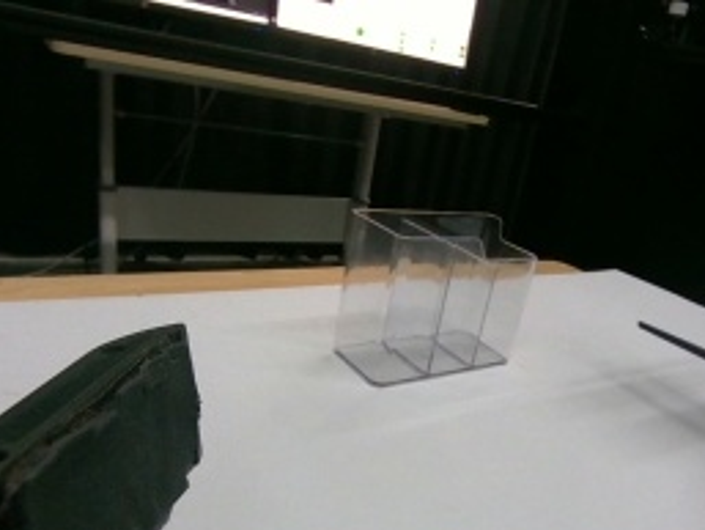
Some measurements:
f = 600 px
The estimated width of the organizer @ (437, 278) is 13 cm.
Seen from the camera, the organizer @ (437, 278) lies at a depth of 38 cm.
